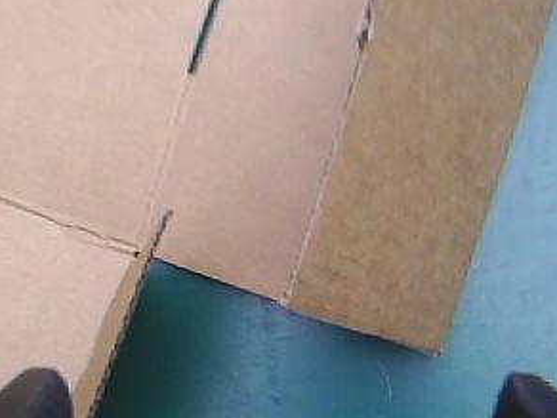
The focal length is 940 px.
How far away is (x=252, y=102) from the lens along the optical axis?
0.311 m

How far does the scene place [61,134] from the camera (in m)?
0.316

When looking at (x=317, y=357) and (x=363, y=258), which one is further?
(x=317, y=357)

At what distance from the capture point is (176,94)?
31.4cm

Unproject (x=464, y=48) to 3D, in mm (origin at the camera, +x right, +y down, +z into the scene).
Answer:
(50, -43, 252)

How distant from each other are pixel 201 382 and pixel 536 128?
135mm

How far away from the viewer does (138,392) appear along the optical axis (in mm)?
306

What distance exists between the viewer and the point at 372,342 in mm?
301

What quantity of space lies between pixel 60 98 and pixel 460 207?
0.139m

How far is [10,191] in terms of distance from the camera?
31.7 centimetres

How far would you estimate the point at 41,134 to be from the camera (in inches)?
12.49

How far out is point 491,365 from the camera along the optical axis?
0.296m

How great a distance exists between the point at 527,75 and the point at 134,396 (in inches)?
6.40

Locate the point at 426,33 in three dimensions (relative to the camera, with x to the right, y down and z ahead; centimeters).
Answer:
(3.6, -4.3, 23.0)

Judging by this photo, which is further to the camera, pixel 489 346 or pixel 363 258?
pixel 489 346

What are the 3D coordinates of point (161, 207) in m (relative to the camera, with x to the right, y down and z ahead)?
(-0.039, -0.001, 0.311)

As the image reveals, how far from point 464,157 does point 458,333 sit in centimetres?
6.1

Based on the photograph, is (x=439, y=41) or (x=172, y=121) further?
(x=172, y=121)

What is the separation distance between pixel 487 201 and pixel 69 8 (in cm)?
15.4

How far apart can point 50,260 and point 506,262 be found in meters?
0.148

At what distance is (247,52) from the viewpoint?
0.313 m
